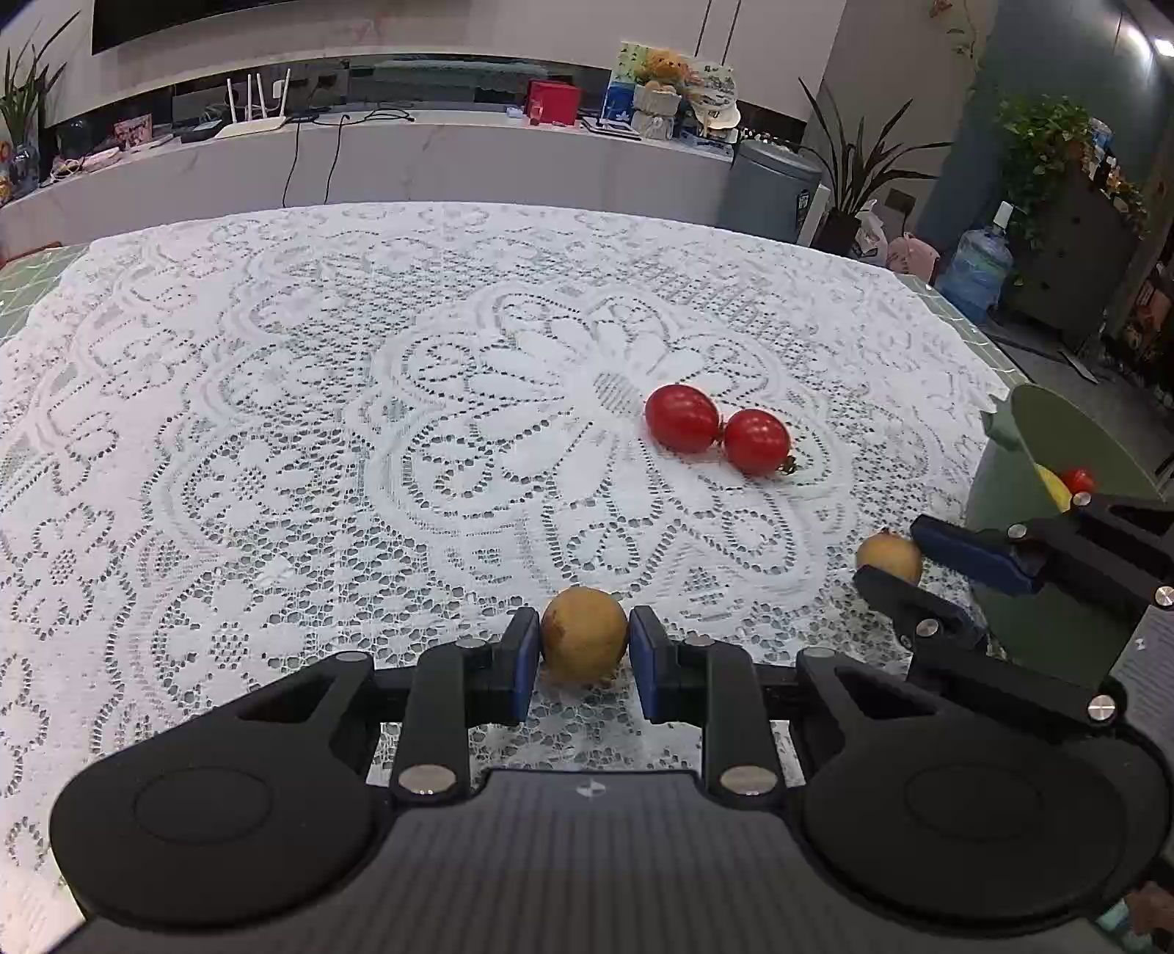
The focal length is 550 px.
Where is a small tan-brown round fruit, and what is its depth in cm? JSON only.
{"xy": [585, 624], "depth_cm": 14.6}
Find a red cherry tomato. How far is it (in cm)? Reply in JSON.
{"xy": [682, 419], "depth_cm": 24.1}
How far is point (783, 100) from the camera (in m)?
1.465
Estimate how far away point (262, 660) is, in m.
0.148
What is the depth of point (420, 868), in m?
0.045
